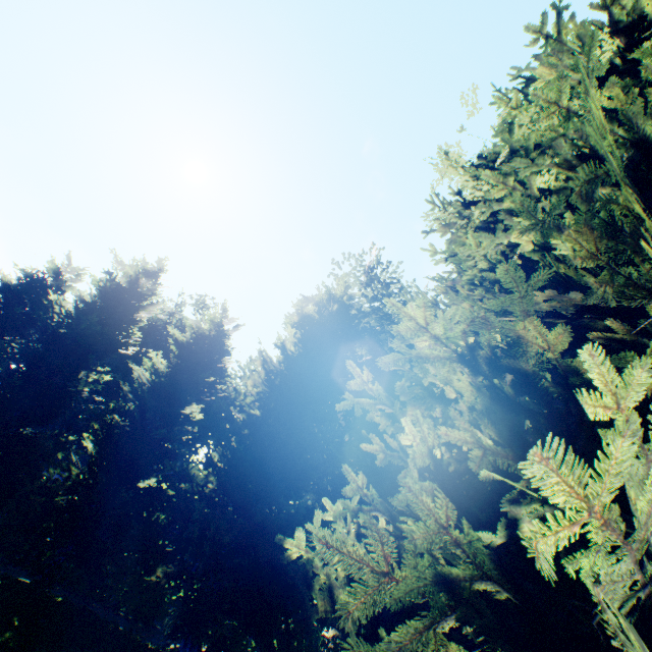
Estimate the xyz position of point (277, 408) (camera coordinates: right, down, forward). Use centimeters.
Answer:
(-200, 339, 1349)

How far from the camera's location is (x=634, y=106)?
17.4 feet

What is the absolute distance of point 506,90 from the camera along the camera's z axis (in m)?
13.3

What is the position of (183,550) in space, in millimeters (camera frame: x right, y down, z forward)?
(-4336, 6853, 9945)

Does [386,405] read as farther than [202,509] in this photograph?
No

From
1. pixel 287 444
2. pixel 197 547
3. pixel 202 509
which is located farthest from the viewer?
pixel 287 444

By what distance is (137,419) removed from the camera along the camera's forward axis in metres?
11.8

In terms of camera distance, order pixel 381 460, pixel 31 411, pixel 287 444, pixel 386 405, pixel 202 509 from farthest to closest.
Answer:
pixel 31 411 > pixel 287 444 > pixel 202 509 > pixel 386 405 > pixel 381 460

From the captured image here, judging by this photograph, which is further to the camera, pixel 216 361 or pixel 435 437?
pixel 216 361

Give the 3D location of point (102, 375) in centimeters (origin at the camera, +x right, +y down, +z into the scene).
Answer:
(-1113, 246, 1622)

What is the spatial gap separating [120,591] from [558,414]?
15232 mm

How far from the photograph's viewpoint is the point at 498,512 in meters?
5.08

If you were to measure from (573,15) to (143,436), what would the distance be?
19.2m

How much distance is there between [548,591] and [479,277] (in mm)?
7187

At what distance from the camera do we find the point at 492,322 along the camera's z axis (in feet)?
14.6

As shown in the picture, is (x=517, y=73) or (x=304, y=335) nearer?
(x=517, y=73)

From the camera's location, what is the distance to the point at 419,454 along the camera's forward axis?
4.65 m

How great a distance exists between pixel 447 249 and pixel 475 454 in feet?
38.0

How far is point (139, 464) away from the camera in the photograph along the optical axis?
1198cm

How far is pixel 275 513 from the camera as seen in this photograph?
10.9 meters

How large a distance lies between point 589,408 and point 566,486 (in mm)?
960

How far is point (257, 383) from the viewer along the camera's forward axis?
12.6m

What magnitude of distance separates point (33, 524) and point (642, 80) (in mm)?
20772
